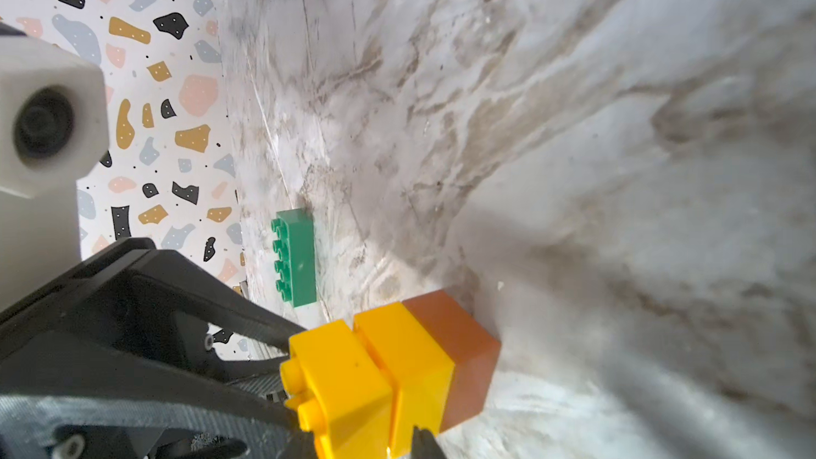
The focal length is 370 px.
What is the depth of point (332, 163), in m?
0.219
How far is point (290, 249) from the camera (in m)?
0.267
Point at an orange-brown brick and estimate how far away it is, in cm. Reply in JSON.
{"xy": [472, 347], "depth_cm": 11.8}
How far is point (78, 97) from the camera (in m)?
0.109
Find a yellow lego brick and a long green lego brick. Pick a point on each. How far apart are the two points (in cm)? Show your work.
Yellow lego brick: at (336, 386), depth ≈ 10.3 cm
Long green lego brick: at (292, 223), depth ≈ 26.3 cm
Offset across the image ≈ 6.5 cm
Depth offset = 26.3 - 10.3 = 16.0 cm
Distance = sqrt(offset across the image^2 + depth offset^2) = sqrt(6.5^2 + 16.0^2) = 17.3 cm
